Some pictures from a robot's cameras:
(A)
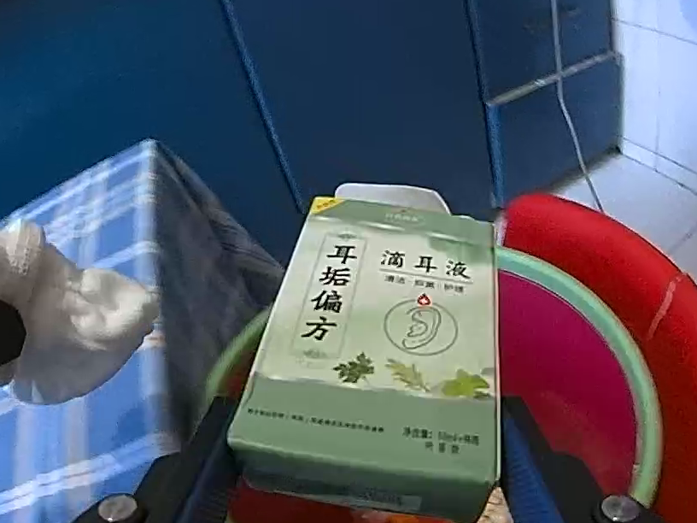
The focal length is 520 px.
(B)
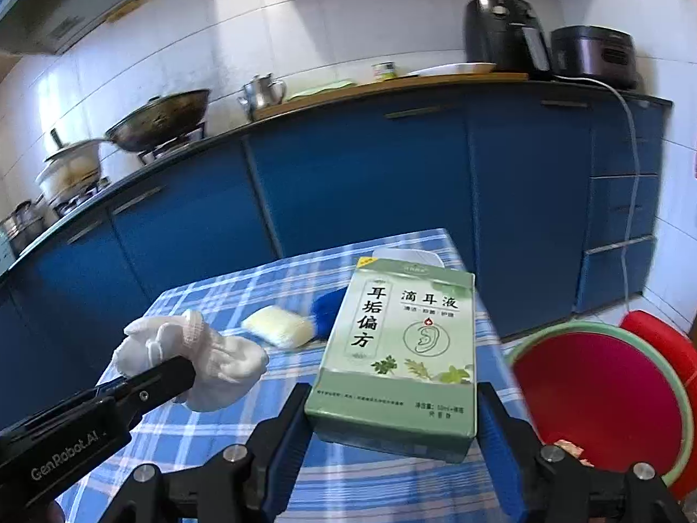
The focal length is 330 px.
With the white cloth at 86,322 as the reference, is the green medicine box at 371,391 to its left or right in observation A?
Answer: Right
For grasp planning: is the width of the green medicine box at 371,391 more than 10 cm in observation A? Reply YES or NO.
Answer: NO
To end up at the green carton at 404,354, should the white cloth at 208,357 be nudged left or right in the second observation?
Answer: Right
